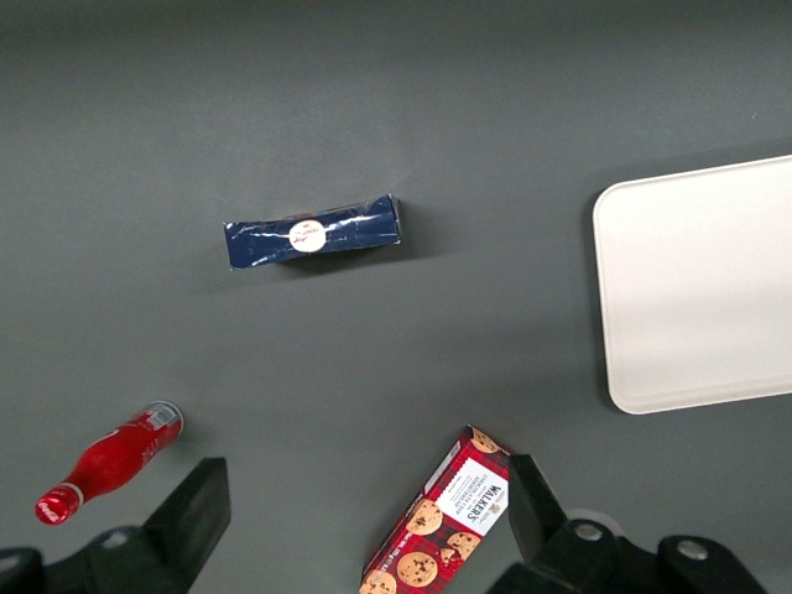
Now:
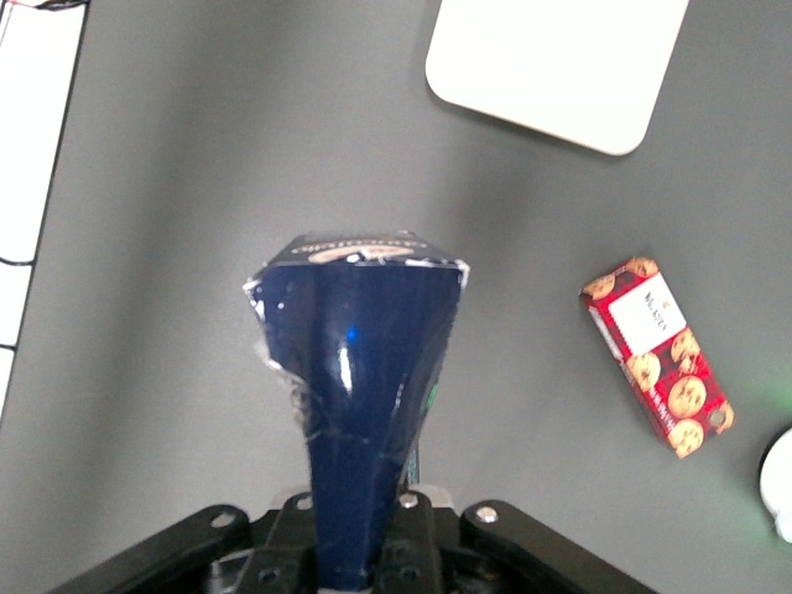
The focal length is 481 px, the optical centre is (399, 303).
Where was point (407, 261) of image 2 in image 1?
moved
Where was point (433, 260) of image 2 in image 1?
moved
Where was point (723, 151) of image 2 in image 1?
out of view
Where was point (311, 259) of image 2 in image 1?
moved
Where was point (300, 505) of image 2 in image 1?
on the gripper
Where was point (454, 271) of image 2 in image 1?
moved
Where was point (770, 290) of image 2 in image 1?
out of view
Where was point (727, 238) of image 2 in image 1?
out of view
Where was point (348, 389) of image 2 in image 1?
moved
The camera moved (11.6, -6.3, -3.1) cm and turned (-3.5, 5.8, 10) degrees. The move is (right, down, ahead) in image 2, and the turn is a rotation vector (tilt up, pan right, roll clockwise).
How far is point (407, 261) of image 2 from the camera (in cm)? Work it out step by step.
Same point in image 1: it moved, so can't triangulate
Estimated depth ≈ 8.2 cm
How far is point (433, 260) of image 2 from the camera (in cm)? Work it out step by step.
Same point in image 1: it moved, so can't triangulate
Estimated depth ≈ 8.3 cm
